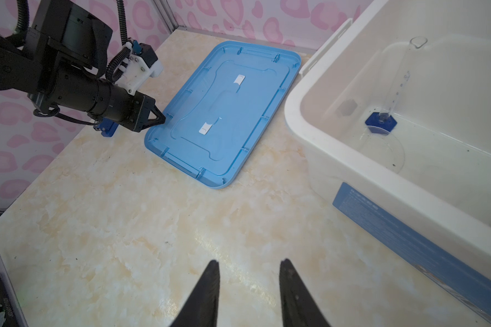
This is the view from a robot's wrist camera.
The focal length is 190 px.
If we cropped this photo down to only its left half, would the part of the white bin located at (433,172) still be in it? no
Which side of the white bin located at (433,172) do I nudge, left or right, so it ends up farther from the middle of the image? left
